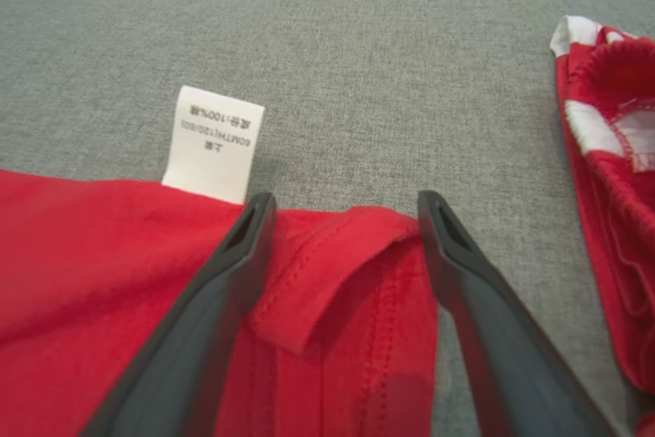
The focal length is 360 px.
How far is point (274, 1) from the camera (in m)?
0.183
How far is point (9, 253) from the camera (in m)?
0.104
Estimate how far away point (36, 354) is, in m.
0.089
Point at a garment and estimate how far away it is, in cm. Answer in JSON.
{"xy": [30, 268], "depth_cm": 10.0}
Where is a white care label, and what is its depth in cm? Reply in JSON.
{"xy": [217, 121], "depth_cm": 10.2}
